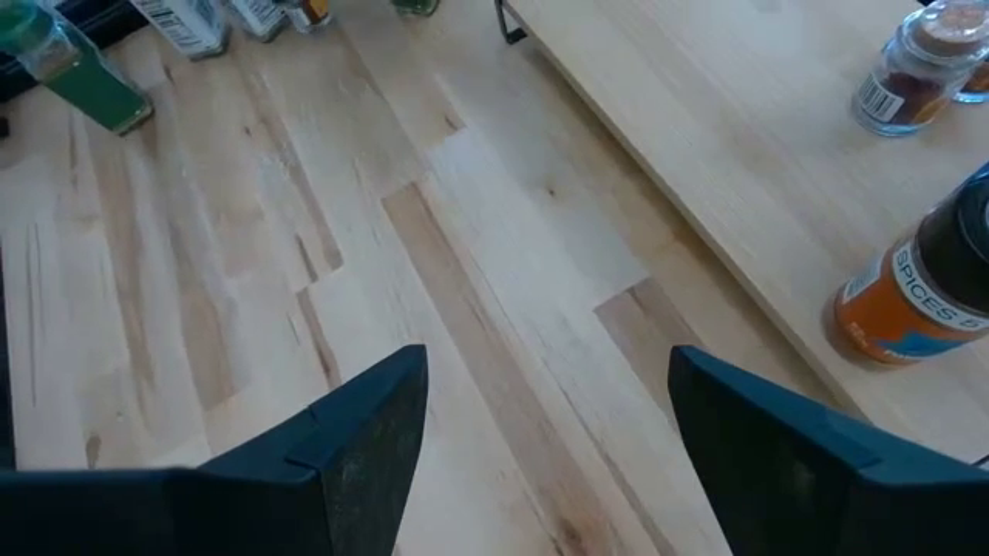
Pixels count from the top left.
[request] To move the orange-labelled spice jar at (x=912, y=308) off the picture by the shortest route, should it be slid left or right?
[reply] right
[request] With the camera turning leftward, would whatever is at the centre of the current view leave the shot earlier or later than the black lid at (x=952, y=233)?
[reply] later
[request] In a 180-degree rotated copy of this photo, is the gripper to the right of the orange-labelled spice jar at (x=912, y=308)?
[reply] yes
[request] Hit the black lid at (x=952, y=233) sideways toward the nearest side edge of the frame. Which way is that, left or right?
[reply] right
